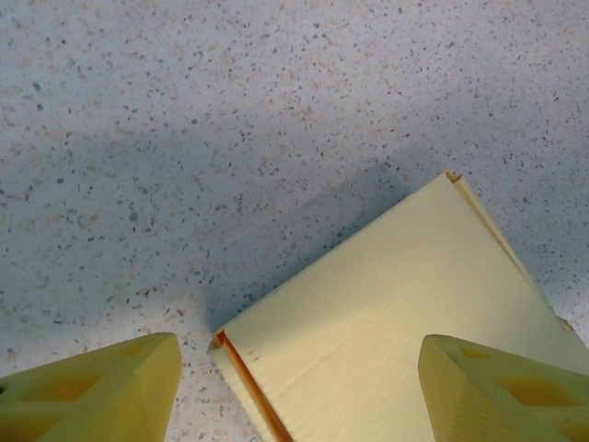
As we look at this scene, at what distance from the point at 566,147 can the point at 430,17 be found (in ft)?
0.488

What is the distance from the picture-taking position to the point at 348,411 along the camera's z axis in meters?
0.147

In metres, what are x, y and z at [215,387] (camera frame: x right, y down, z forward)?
(-0.039, 0.082, 0.176)

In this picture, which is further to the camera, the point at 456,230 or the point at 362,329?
the point at 456,230

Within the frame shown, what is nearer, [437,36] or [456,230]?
[456,230]

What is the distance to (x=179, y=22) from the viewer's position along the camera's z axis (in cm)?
21.3

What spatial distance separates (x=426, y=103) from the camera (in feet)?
0.825

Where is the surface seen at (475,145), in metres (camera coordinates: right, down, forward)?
(0.130, -0.054, 0.256)

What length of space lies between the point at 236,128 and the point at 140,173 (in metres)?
0.059

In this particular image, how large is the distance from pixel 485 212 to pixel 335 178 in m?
0.085

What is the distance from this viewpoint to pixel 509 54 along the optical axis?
0.286 metres

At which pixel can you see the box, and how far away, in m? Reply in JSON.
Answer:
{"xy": [396, 331], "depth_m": 0.161}

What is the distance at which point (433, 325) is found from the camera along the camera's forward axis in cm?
16.6

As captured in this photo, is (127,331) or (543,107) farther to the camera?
(543,107)

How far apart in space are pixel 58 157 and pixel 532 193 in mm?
305

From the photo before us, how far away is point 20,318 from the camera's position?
0.161 m

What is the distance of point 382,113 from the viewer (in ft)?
0.784

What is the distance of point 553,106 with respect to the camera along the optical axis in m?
0.287
